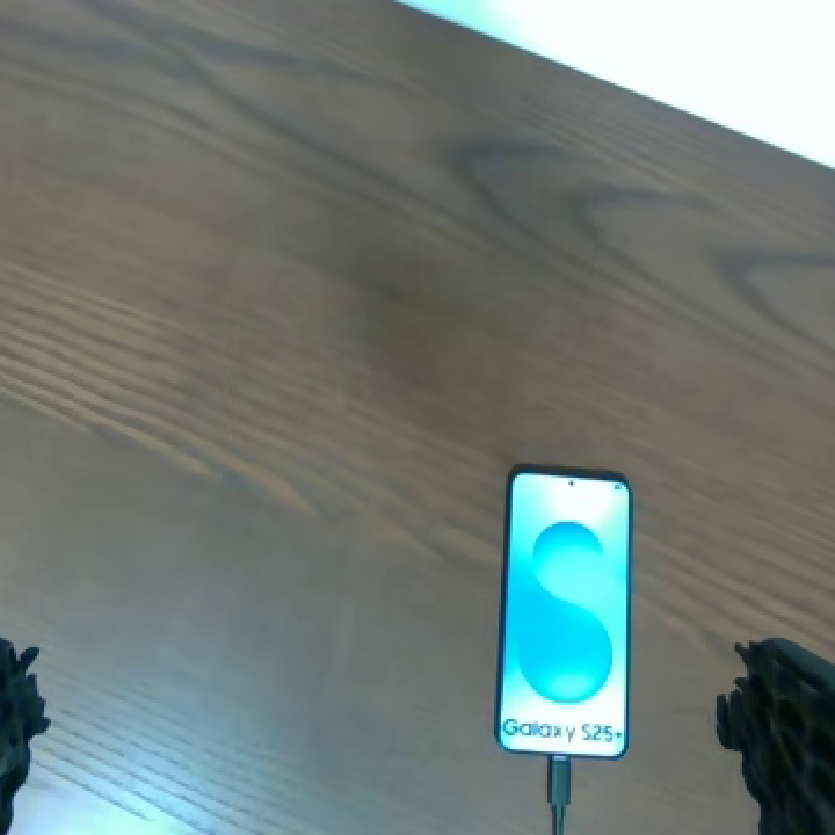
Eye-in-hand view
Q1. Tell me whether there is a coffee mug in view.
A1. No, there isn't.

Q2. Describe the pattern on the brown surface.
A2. It has a wood grain pattern with streaks and darker curved lines.

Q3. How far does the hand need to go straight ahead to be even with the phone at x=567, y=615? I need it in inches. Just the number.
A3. 10.5

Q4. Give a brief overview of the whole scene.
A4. A phone with a lit blue and white screen lies on a brown wood-grain surface, with a cable plugged into its bottom end. Dark, textured gripper fingers show at the lower left and right edges, and a bright white area fills the top right corner.

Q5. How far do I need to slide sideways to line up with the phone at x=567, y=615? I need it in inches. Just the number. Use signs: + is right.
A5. 4.3

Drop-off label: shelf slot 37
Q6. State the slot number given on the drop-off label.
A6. Slot 37

